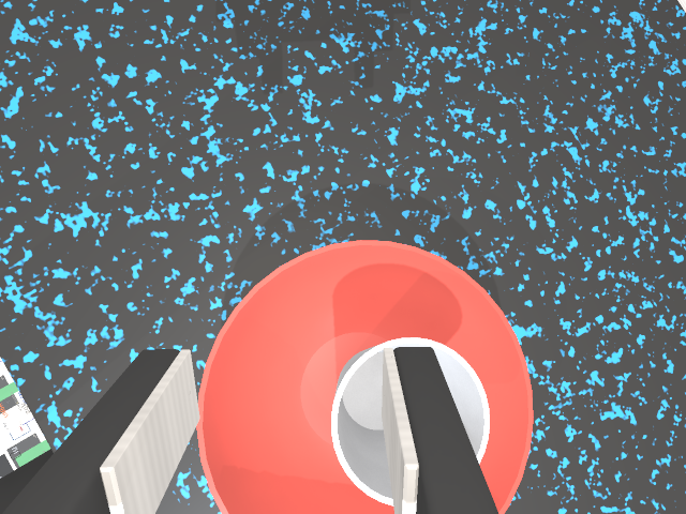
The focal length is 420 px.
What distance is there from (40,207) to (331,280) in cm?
20.0

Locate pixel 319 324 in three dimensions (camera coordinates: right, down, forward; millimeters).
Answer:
(-16, 47, 285)

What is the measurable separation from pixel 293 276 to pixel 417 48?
211mm

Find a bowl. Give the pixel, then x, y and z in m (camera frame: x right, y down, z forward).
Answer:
[307, 354], at (-0.024, 0.067, 0.283)

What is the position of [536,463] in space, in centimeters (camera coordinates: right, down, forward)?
(13.9, 14.8, 29.9)

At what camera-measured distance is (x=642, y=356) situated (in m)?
0.320

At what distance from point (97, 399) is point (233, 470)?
10.4cm

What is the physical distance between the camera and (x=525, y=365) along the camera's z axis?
24.9 cm

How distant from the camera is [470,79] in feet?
1.083

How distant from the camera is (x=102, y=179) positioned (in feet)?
0.932

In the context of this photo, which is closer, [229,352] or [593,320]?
[229,352]

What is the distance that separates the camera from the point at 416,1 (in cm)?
33.2

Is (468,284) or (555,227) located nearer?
(468,284)

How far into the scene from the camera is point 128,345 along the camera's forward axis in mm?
274

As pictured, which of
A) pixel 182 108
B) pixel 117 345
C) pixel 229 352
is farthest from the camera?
pixel 182 108

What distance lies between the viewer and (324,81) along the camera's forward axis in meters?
0.314

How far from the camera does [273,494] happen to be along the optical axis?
9.81 inches

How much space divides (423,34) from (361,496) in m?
0.339

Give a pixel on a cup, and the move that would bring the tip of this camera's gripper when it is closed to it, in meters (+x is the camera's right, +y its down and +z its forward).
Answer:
(366, 412), offset (0.028, 0.074, 0.179)
